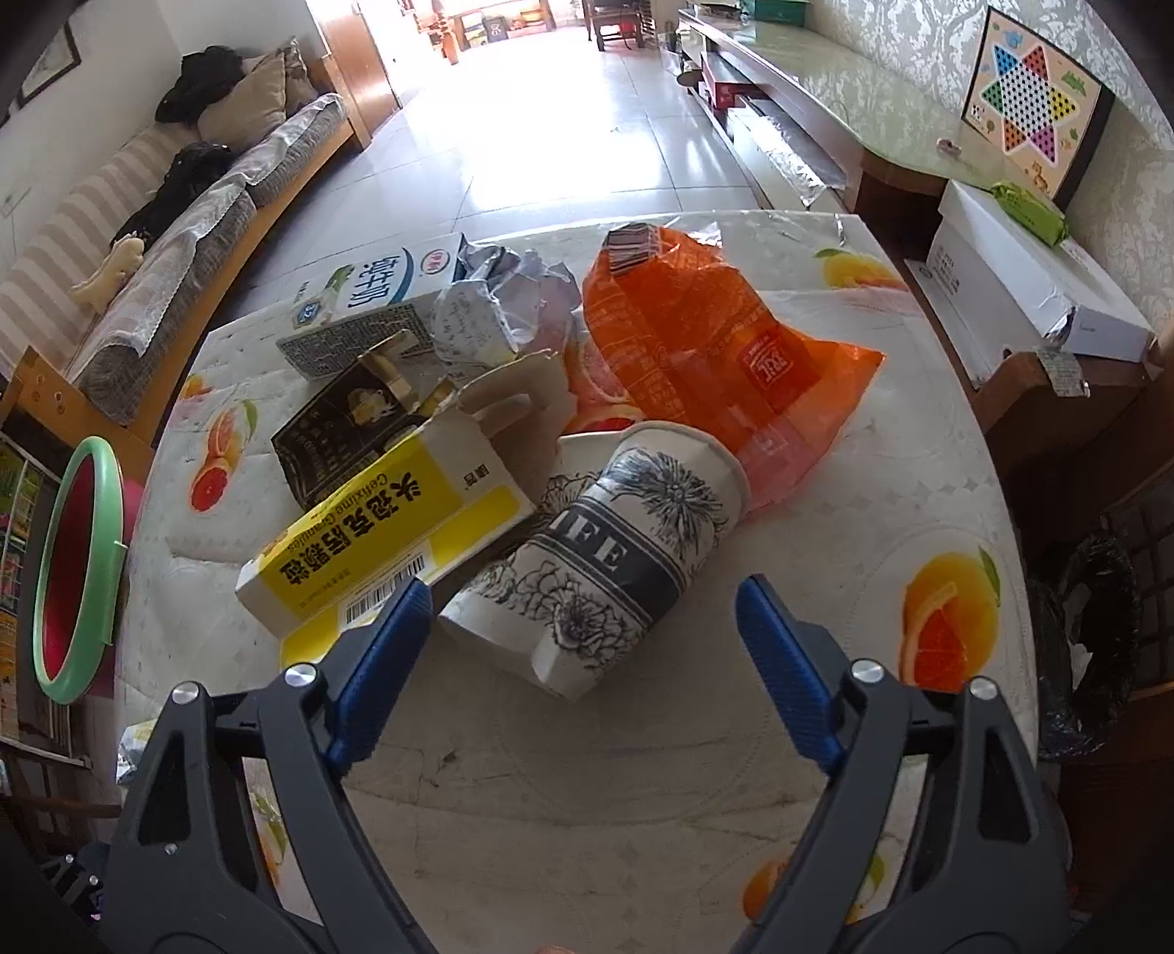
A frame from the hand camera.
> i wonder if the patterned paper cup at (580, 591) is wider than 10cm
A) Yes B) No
B
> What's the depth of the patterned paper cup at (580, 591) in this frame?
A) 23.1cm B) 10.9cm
B
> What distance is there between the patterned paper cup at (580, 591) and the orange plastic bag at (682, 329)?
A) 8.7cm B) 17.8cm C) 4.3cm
A
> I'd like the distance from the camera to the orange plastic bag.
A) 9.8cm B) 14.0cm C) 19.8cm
B
